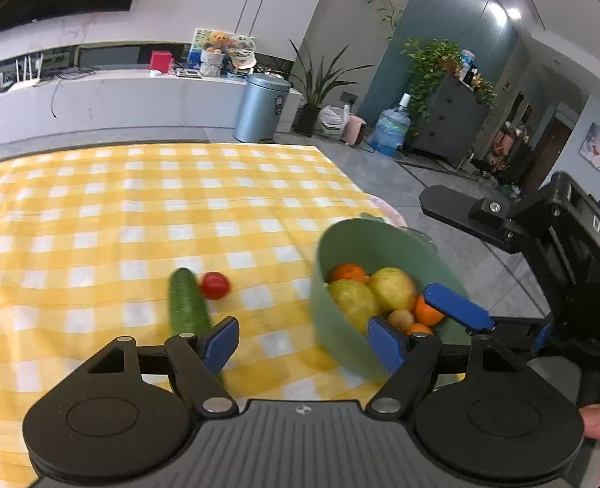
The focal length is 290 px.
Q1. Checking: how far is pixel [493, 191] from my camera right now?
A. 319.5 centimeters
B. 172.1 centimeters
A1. A. 319.5 centimeters

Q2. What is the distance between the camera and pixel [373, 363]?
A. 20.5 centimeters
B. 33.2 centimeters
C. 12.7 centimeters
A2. A. 20.5 centimeters

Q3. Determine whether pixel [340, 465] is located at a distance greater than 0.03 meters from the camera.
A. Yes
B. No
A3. A. Yes

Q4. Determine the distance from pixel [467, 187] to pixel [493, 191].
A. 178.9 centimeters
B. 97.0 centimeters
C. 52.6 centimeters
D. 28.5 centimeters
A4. B. 97.0 centimeters

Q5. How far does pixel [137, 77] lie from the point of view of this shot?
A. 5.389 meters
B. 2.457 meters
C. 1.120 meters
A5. C. 1.120 meters

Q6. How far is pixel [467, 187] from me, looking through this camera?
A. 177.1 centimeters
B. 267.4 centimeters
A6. B. 267.4 centimeters

